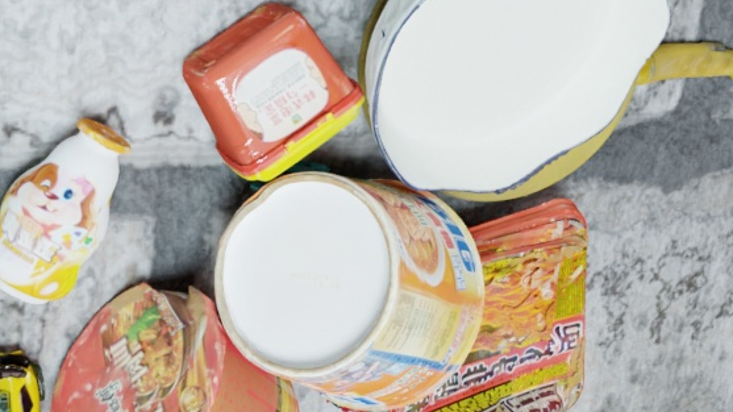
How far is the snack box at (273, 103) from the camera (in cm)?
73.6
